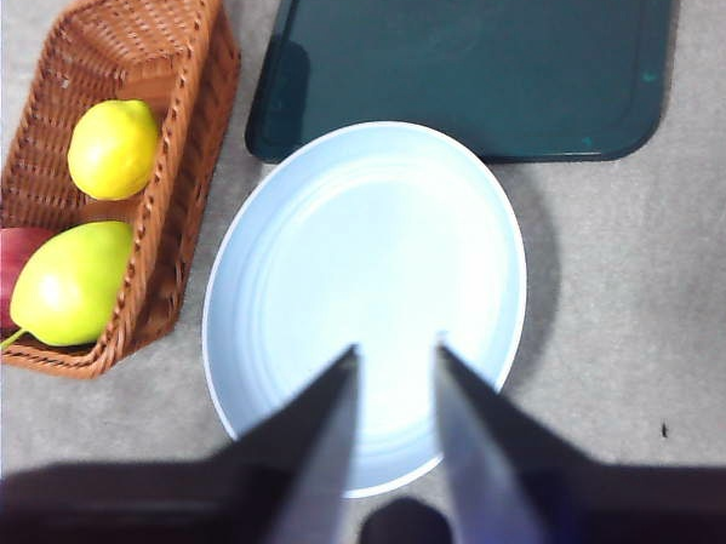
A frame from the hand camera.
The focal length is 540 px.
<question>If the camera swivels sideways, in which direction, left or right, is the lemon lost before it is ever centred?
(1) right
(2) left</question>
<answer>(1)</answer>
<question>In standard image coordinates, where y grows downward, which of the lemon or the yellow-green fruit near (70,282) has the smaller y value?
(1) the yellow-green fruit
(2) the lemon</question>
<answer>(2)</answer>
